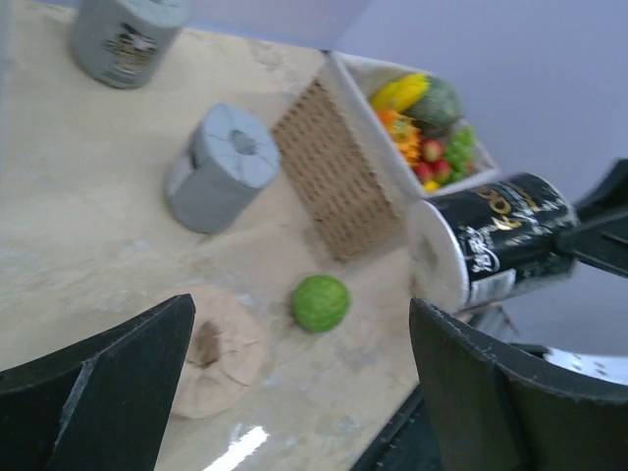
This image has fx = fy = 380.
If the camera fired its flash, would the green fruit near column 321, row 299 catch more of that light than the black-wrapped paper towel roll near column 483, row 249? No.
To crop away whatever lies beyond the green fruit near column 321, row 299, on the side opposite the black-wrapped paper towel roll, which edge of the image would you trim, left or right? Left.
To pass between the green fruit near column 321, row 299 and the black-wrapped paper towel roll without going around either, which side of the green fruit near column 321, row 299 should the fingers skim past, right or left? Right.
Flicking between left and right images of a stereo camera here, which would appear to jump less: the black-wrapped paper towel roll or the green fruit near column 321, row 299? The green fruit.
